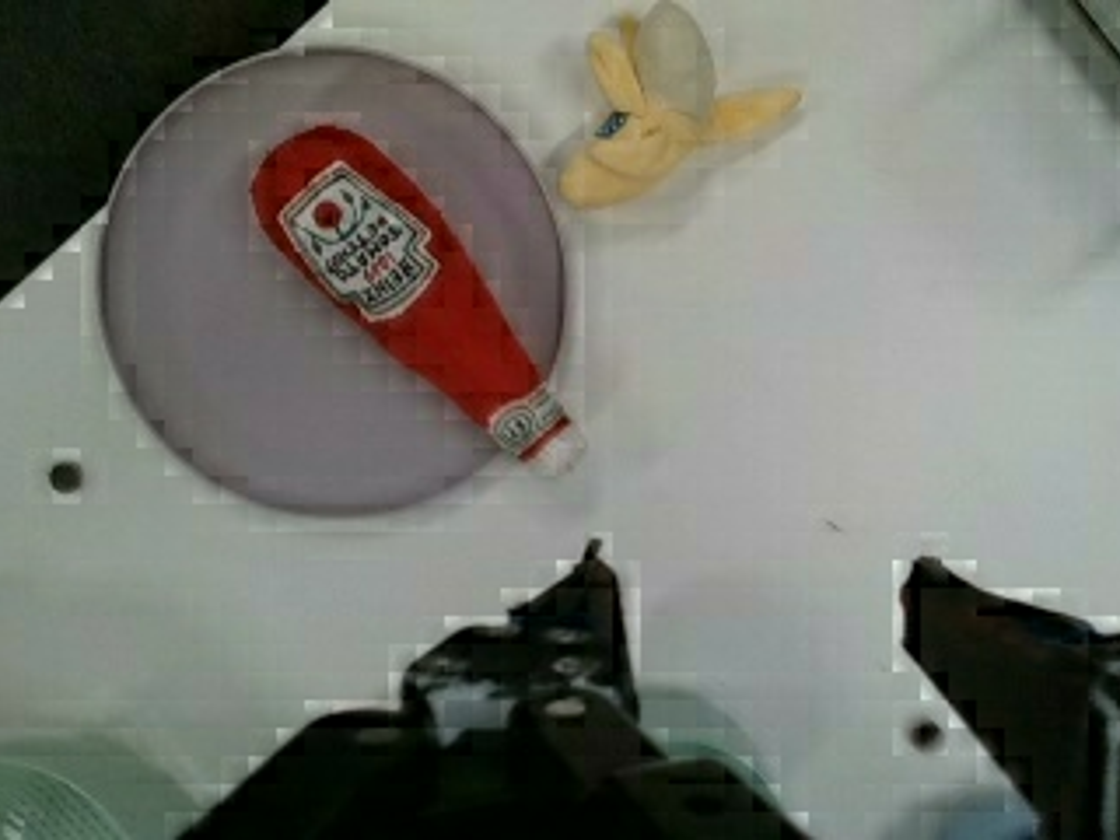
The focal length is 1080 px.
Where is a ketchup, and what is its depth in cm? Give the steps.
Position in the image: (355, 225)
Edges: (385, 344), (469, 260)
Apparent span = sqrt((469 - 385)**2 + (344 - 260)**2) = 119 px
Real span ~ 5.8 cm
Distance = focal length * real span / apparent span = 1080 * 5.8 / 119 = 52.6 cm
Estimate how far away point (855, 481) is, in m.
0.594
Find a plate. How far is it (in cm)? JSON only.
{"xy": [267, 390], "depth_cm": 56.8}
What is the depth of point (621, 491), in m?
0.589
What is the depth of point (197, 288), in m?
0.555
